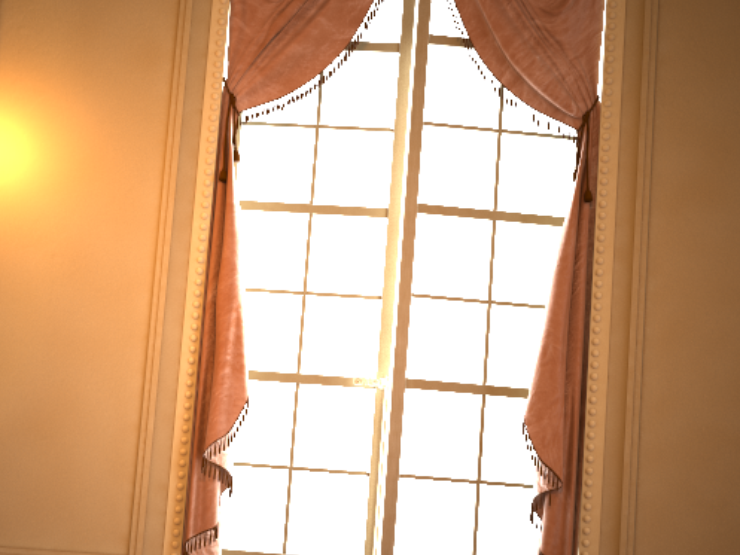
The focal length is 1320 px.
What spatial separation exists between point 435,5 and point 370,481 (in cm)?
173

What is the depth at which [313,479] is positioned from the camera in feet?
15.2

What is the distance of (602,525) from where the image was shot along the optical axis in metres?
4.31

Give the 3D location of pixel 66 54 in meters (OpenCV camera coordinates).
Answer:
(-1.05, -0.77, 4.52)

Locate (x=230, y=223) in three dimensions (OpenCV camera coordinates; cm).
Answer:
(-47, -18, 446)

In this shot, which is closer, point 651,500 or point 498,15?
point 651,500

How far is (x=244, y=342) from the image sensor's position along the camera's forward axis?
4.39 metres

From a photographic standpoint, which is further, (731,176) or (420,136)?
(420,136)

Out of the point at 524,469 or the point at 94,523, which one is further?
the point at 524,469

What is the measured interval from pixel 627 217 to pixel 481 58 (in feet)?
2.52

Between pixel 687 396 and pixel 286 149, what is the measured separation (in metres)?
1.67

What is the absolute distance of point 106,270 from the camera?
4.45 metres

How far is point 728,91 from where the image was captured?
4465mm

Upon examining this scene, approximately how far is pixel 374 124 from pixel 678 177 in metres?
1.10

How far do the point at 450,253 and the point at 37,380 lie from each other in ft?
4.90

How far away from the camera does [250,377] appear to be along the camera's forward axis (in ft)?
15.4

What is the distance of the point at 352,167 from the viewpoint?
191 inches

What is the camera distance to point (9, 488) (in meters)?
4.24

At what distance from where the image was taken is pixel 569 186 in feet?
15.7

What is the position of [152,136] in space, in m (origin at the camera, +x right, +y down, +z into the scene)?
(-0.75, -0.49, 4.56)

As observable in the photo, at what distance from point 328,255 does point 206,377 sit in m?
0.70
